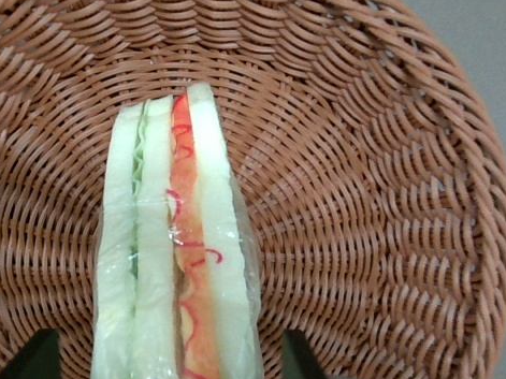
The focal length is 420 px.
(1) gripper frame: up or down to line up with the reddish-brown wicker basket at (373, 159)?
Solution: In the end effector's frame, pointing straight at the reddish-brown wicker basket at (373, 159) requires the gripper to move up.
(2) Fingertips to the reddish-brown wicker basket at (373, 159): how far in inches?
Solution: My estimate: 5.3 in.
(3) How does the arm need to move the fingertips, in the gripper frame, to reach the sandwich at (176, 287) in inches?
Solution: I'd say 0.1 in to the right, 1.3 in up and 1.0 in back.
